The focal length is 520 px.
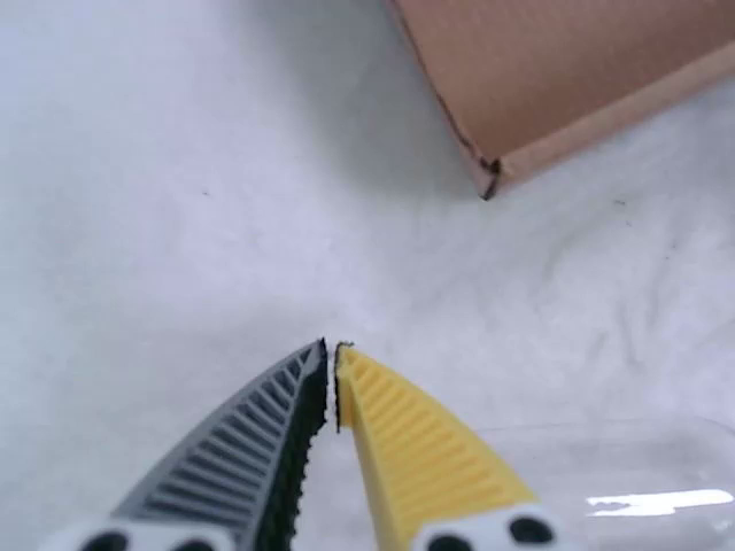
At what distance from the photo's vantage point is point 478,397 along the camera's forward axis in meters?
0.168

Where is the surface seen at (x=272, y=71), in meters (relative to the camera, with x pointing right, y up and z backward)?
(-0.034, 0.071, -0.181)

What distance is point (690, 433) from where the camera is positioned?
155 millimetres

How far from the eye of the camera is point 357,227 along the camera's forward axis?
0.175 m

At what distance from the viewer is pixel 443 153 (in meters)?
0.169

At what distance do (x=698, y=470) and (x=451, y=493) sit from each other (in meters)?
0.107

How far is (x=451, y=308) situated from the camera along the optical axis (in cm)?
17.0

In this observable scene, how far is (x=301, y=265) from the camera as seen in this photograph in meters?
0.180

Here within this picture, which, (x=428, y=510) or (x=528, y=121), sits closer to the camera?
(x=428, y=510)

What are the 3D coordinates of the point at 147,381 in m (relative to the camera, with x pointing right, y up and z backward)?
(-0.082, -0.039, -0.193)

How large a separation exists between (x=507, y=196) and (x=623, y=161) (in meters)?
0.035

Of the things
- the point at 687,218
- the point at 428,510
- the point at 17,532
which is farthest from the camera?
the point at 17,532

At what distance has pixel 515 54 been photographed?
16.2 centimetres

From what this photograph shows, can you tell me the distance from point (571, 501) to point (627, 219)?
0.290 feet

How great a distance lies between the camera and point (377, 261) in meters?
0.174

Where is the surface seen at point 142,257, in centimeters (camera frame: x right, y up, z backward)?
(-8.4, 0.7, -19.2)

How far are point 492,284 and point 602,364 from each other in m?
0.041

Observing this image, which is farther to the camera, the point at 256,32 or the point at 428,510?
the point at 256,32

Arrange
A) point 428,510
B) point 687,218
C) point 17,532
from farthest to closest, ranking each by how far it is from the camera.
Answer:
point 17,532 > point 687,218 > point 428,510

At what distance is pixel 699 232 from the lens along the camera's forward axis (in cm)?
15.3

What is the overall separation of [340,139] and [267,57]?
0.040 metres

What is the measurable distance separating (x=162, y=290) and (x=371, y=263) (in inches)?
3.11

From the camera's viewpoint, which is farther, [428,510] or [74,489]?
[74,489]
